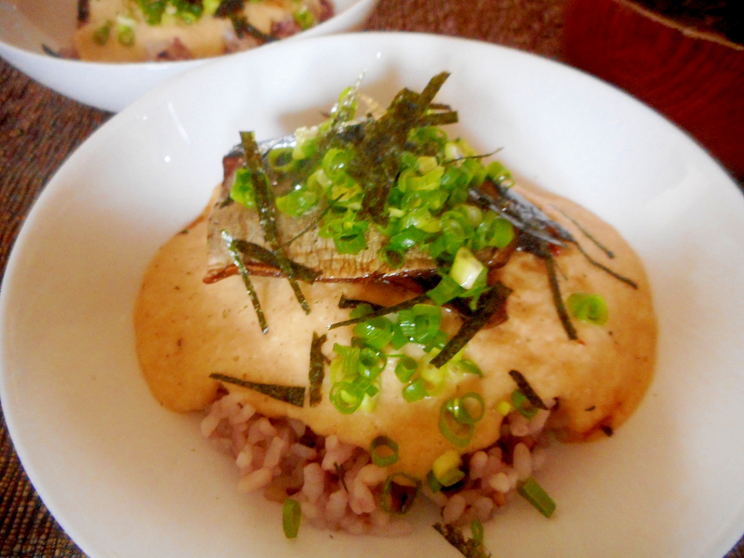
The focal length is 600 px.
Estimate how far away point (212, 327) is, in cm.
16.2
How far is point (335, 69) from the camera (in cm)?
19.8
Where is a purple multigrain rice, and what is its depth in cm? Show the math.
Location: (355, 477)
Edges: (204, 435), (531, 474)
Span in the image = √((531 - 204)² + (474 - 435)²) = 329 px
True span ≈ 8.3 cm
Distance = focal length · true span / span in the image = 600 · 8.3 / 329 = 15.1 cm
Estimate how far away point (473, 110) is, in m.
0.199
